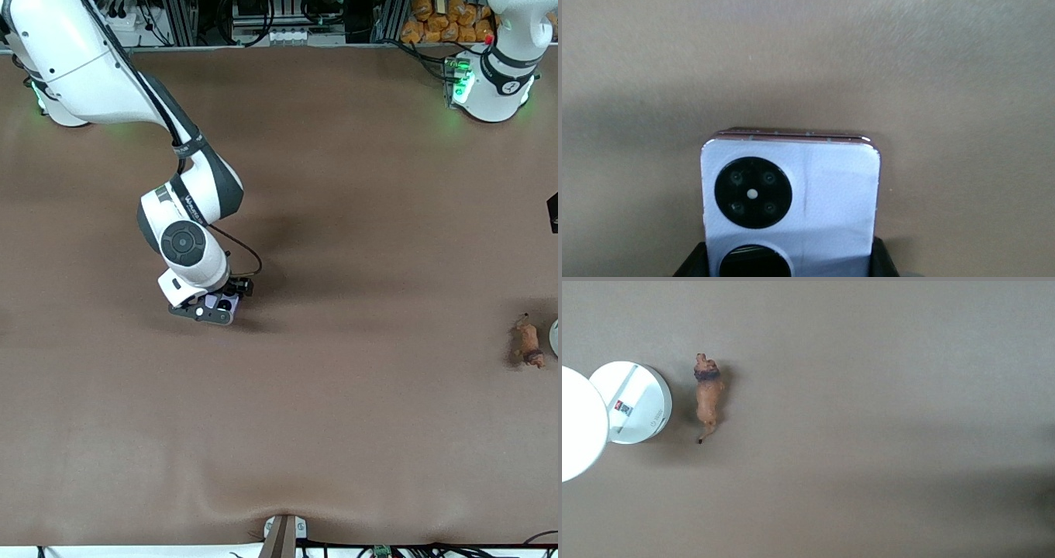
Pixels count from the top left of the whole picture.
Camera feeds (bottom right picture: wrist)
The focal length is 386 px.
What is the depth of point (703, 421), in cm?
53.4
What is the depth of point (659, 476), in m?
0.60
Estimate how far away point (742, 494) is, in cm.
59.8
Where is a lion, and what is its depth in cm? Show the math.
Location: (710, 396)
Endpoints: (696, 398), (720, 397)
Span in the image = √((720 - 696)² + (398 - 397)²) = 24 px
True span ≈ 3.3 cm
Depth = focal length · true span / span in the image = 386 · 3.3 / 24 = 53.1 cm
